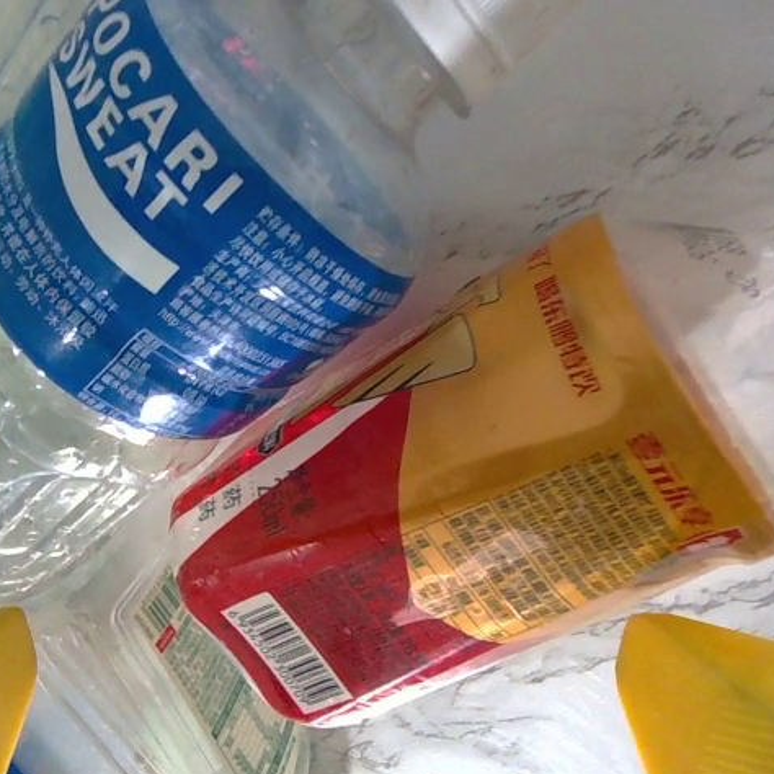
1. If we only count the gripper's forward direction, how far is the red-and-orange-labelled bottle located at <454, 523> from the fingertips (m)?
0.005 m
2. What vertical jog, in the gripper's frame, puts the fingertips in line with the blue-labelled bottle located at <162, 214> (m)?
Up: 0.059 m
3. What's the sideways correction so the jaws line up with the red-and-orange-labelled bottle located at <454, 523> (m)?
Right: 0.018 m
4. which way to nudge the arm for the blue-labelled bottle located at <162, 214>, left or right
Left
